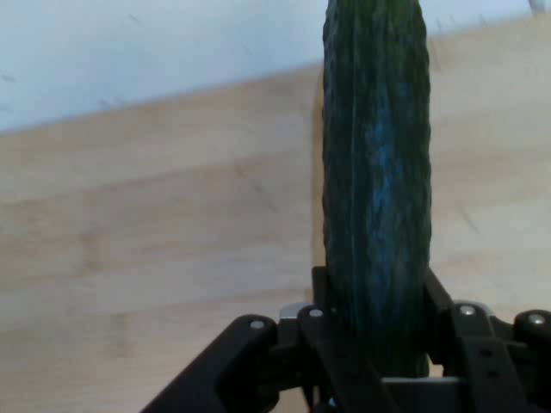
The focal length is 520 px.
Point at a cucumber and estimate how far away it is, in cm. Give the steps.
Pixel: (375, 64)
Edge pixels: (324, 188), (430, 188)
Apparent size = 430 − 324 = 106 px
Physical size ≈ 3.1 cm
Depth = focal length × physical size / apparent size = 520 × 3.1 / 106 = 15.2 cm
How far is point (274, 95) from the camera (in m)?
0.30
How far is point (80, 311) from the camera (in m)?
0.30
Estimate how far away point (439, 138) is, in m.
0.28
